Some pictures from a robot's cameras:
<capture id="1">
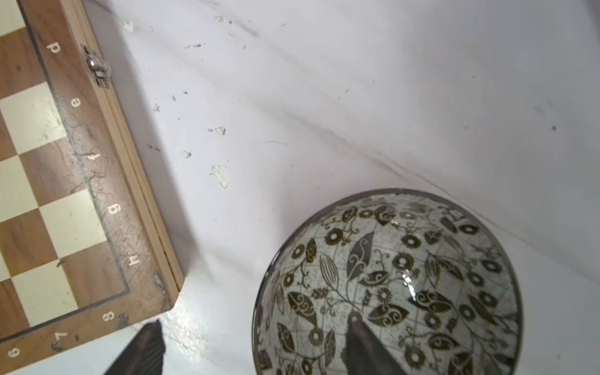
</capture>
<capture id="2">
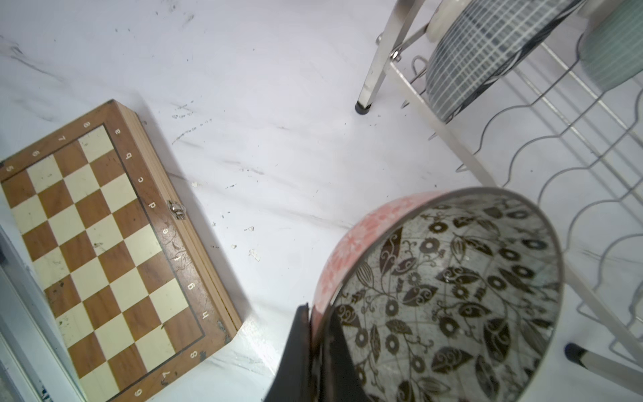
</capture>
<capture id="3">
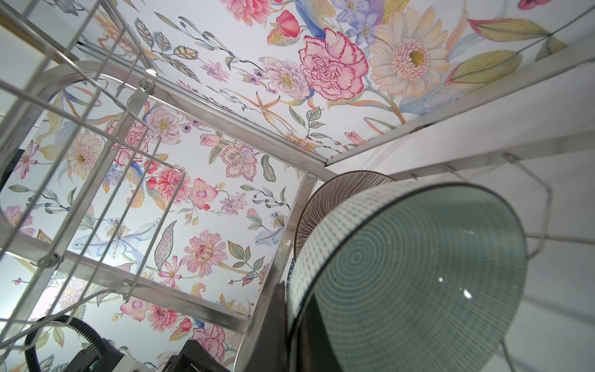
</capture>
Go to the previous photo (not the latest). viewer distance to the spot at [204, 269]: 21 centimetres
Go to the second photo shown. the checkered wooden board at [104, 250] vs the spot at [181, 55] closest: the checkered wooden board at [104, 250]
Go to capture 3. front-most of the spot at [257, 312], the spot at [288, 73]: the spot at [257, 312]
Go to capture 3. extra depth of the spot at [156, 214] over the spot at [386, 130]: 28 centimetres
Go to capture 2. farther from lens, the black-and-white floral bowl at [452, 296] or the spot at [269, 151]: the spot at [269, 151]
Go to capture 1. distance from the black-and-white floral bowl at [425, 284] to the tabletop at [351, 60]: 13 centimetres
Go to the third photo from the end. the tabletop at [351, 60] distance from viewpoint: 19 centimetres
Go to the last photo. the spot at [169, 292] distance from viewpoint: 19 centimetres
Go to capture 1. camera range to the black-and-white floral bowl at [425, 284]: 20 centimetres
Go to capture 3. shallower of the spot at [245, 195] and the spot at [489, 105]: the spot at [489, 105]
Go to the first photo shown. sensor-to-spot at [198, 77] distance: 17 centimetres
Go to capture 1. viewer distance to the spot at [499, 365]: 17 centimetres
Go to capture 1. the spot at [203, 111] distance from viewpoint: 18 centimetres
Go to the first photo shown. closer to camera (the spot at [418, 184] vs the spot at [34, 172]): the spot at [34, 172]
